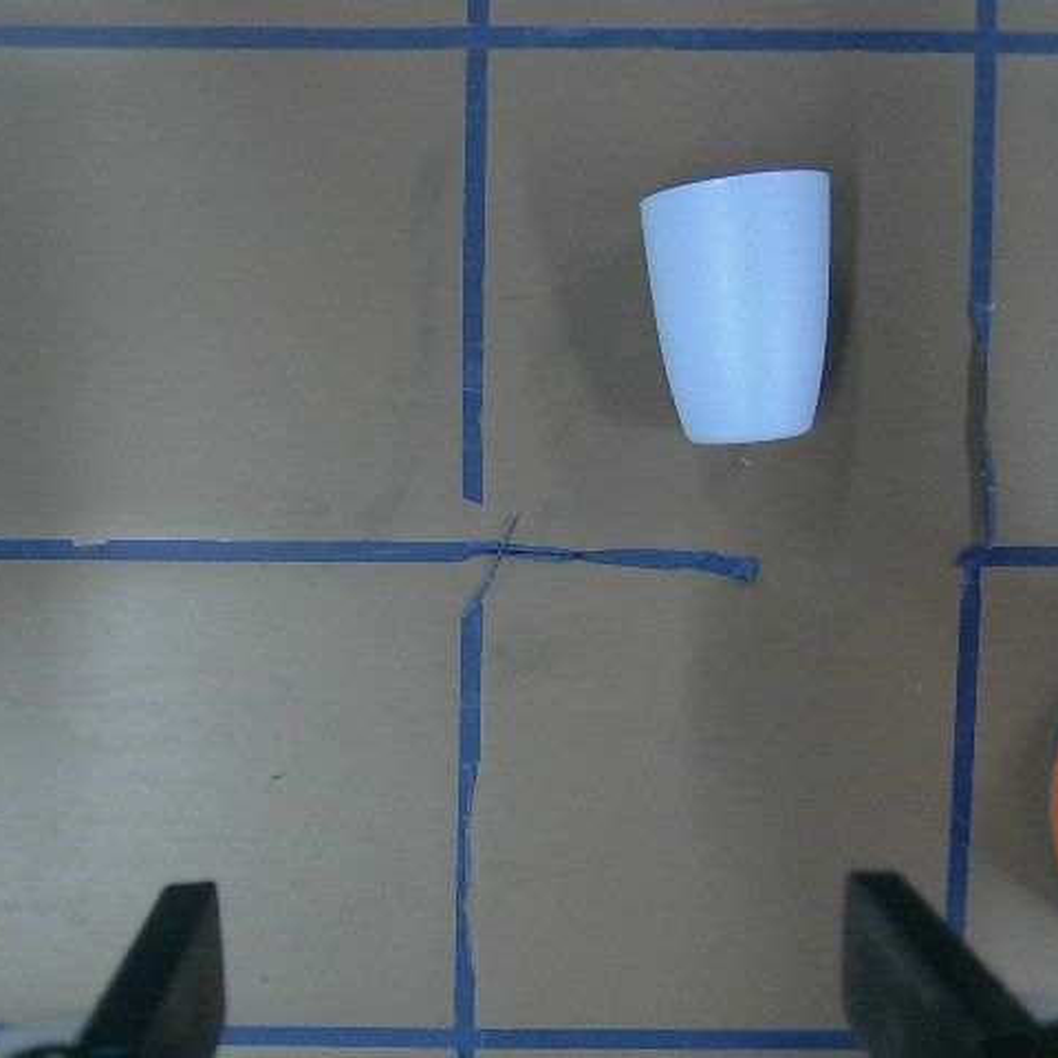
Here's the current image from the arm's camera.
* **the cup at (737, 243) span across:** 7.0 centimetres
